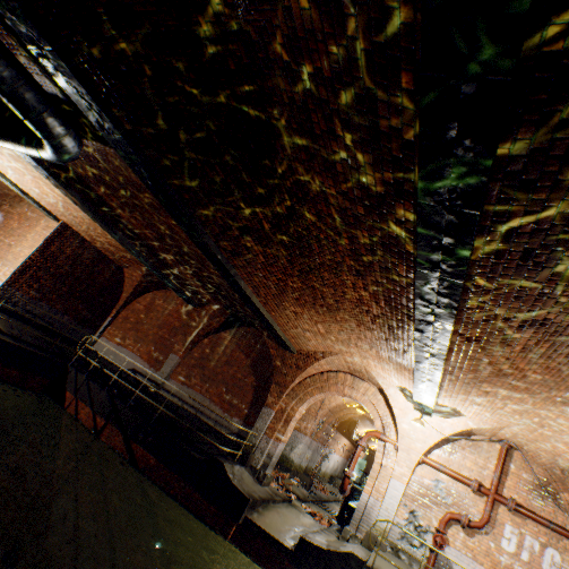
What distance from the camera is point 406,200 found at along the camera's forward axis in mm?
3687

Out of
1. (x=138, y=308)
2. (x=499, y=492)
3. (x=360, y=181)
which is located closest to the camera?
(x=360, y=181)

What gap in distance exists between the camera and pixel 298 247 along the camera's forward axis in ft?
22.1

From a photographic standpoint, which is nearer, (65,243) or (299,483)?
(65,243)

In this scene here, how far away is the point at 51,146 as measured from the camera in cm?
672

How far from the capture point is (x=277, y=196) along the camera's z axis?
5556 mm

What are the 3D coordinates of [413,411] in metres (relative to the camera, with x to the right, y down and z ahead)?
(4.14, 4.00, 11.42)

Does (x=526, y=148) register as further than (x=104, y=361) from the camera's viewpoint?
No

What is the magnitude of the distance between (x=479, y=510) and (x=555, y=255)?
1043cm

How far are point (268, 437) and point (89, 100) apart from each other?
11.7m

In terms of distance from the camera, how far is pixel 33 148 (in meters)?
7.51

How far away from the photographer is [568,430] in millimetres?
7515

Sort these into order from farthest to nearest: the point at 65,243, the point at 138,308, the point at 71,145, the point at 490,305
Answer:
the point at 138,308
the point at 65,243
the point at 71,145
the point at 490,305

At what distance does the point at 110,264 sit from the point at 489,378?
53.1 feet

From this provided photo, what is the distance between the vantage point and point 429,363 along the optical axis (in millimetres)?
6998

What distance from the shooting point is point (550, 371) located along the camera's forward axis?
574 centimetres

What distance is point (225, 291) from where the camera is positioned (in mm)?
12687

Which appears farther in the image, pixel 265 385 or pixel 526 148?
pixel 265 385

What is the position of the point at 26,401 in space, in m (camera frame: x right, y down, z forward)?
(-9.21, 4.15, 13.98)

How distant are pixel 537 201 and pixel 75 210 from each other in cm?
1485

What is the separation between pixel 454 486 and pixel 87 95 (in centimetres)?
1322

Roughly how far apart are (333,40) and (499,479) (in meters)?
12.6

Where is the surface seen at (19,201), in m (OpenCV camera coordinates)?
(-11.55, -3.69, 16.68)
